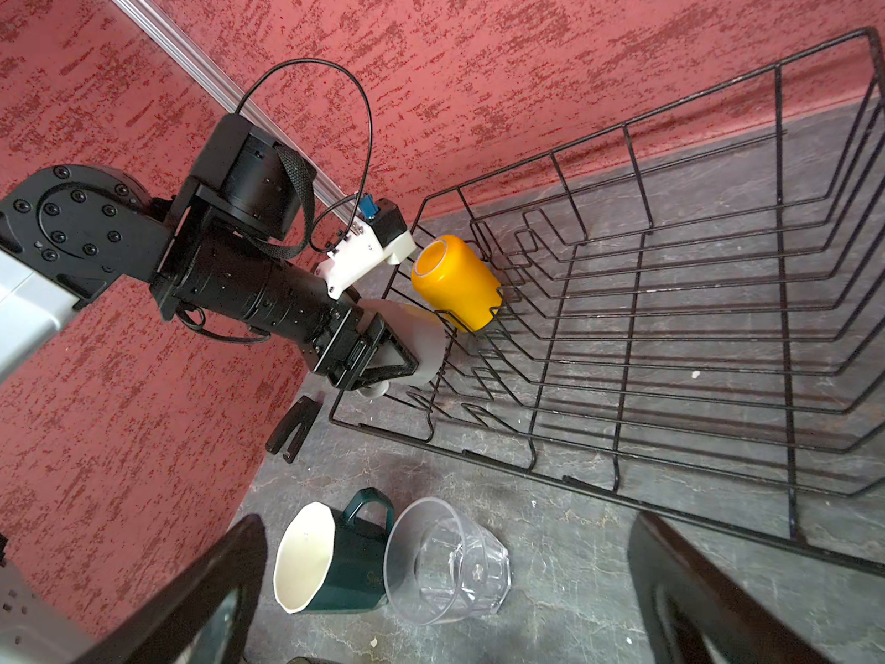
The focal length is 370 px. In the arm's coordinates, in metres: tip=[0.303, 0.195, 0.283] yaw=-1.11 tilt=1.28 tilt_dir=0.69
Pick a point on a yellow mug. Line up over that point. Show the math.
Yellow mug: at (454, 280)
Going straight down, the gripper lands at: (682, 635)
Offset right in the picture ≈ -0.098 m
Offset up in the picture ≈ 0.297 m
Picture right, in the arm's axes = (cos(yaw), sin(yaw)) = (cos(-1.11), sin(-1.11)) = (0.445, -0.896)
Picture up, in the arm's axes = (-sin(yaw), cos(yaw)) = (0.896, 0.445)
Move = offset right × picture right + offset up × picture up = -0.098 × (0.445, -0.896) + 0.297 × (0.896, 0.445) = (0.223, 0.220) m
New position = tip + move = (0.303, 0.195) + (0.223, 0.220) = (0.526, 0.415) m
Length of the move = √(0.223² + 0.220²) = 0.313 m
Lined up already (within 0.02 m)? 0.313 ≥ 0.02, so no
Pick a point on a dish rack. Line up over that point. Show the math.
Dish rack: at (708, 365)
Going straight down, the gripper lands at: (682, 635)
Offset right in the picture ≈ 0.089 m
Offset up in the picture ≈ 0.170 m
Picture right, in the arm's axes = (cos(yaw), sin(yaw)) = (cos(-1.11), sin(-1.11)) = (0.445, -0.896)
Picture up, in the arm's axes = (-sin(yaw), cos(yaw)) = (0.896, 0.445)
Move = offset right × picture right + offset up × picture up = 0.089 × (0.445, -0.896) + 0.170 × (0.896, 0.445) = (0.192, -0.004) m
New position = tip + move = (0.303, 0.195) + (0.192, -0.004) = (0.495, 0.191) m
Length of the move = √(0.192² + (-0.004)²) = 0.192 m
Lined up already (within 0.02 m)? 0.192 ≥ 0.02, so no
